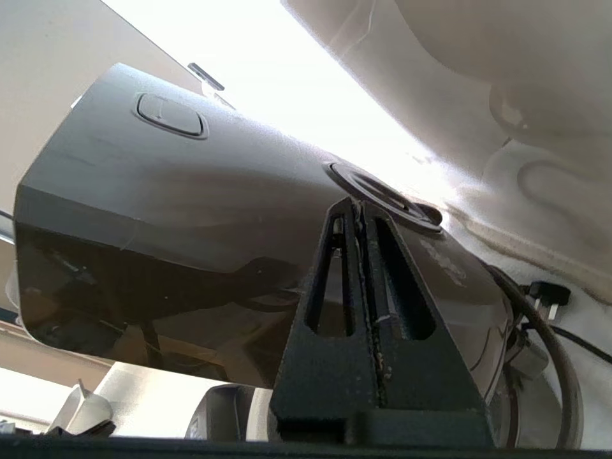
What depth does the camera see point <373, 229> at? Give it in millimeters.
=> I'd say 116 mm.
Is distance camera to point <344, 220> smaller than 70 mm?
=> Nope.
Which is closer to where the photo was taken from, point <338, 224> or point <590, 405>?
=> Closer: point <338, 224>
